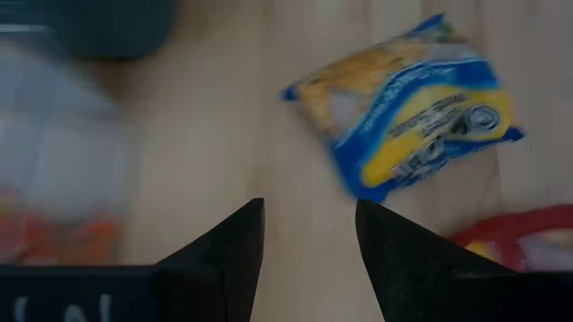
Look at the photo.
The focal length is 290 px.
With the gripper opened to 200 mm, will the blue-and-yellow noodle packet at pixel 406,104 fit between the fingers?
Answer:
yes
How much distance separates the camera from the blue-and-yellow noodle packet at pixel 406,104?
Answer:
7.3 in
